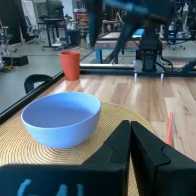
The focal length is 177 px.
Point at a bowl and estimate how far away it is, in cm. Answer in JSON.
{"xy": [62, 117], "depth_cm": 39.8}
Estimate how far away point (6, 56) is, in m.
4.077
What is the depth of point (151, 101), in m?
0.532
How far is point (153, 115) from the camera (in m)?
0.455
